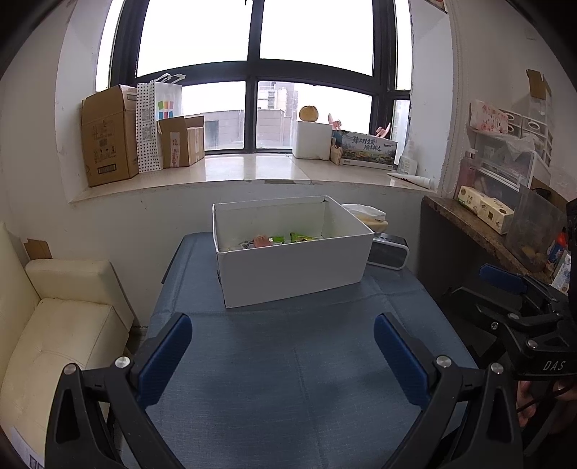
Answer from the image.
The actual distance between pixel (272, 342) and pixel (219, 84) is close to 116.8 cm.
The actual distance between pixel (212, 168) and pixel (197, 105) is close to 50.3 cm.
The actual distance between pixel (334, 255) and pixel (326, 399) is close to 24.1 cm.
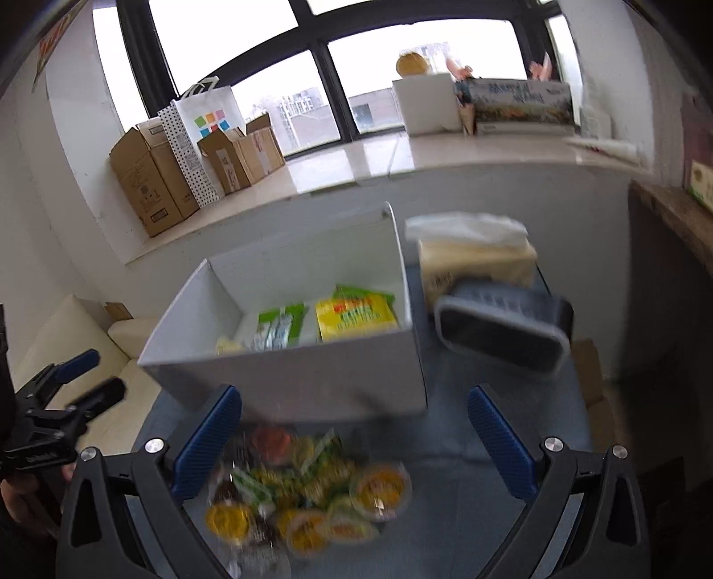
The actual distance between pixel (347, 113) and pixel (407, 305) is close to 89.2 cm.
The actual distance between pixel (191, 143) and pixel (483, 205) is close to 82.5 cm.
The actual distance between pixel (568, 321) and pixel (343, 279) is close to 28.8 cm.
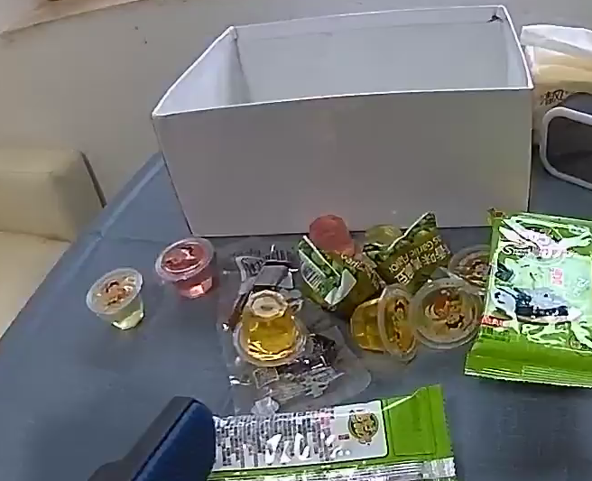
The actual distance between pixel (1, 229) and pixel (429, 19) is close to 101.5 cm.
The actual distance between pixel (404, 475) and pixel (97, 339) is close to 26.6 cm.
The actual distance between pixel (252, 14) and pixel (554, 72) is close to 43.2 cm.
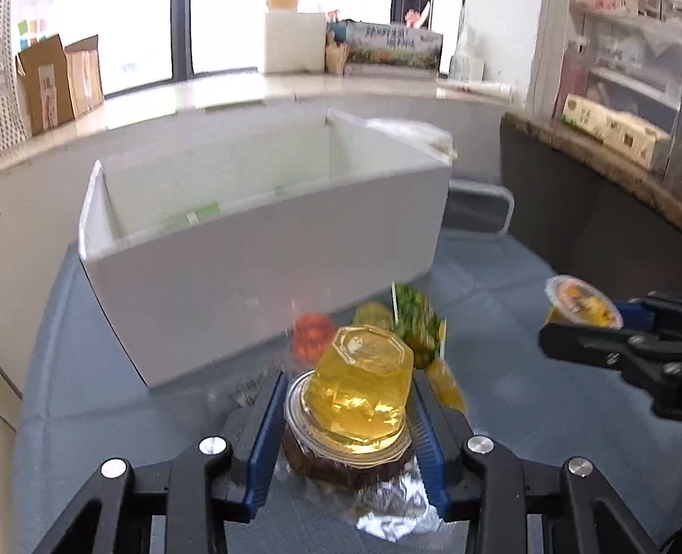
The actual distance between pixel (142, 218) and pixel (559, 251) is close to 128.8 cm.
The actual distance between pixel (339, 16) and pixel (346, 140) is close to 71.6 cm.
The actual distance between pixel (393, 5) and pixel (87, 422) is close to 129.6 cm.
